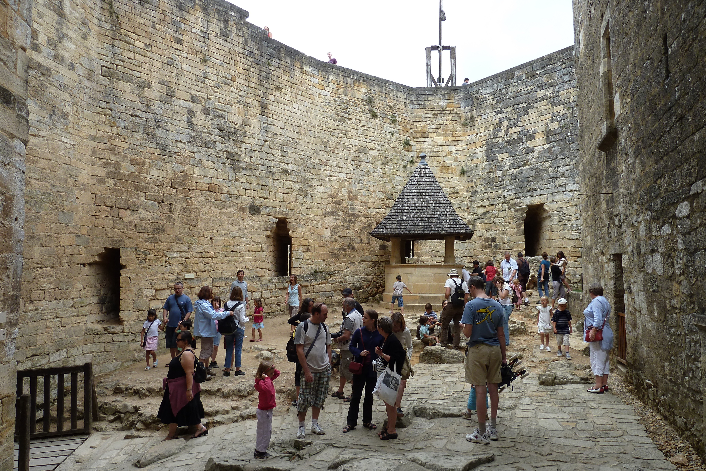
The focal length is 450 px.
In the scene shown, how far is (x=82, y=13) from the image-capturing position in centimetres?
877

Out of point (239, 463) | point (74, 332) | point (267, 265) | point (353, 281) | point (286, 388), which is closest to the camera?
point (239, 463)

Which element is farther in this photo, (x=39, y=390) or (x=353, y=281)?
(x=353, y=281)

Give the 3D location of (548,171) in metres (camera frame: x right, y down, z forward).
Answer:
(6.28, -2.06, 14.50)

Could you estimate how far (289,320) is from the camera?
688 cm

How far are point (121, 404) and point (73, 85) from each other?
591 centimetres

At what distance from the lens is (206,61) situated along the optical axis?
36.7 feet

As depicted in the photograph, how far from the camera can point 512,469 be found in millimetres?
3652

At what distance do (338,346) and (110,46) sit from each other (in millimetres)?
7745

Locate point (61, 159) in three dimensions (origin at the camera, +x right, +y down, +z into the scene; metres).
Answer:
(-5.30, -1.39, 8.22)

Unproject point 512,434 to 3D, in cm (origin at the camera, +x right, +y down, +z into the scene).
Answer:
(159, 198, 450)

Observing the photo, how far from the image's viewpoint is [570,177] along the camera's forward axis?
1406 centimetres

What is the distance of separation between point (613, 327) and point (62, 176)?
9599mm

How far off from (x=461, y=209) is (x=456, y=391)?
11107mm

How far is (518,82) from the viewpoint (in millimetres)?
15461

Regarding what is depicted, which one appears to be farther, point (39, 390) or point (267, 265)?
point (267, 265)

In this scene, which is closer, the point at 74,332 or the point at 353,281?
the point at 74,332

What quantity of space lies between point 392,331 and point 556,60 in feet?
43.6

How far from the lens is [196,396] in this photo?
5.62 metres

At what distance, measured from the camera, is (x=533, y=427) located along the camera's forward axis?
466cm

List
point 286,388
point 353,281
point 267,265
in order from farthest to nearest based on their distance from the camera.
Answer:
point 353,281 → point 267,265 → point 286,388

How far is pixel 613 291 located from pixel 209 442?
19.3ft

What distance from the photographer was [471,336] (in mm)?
4434
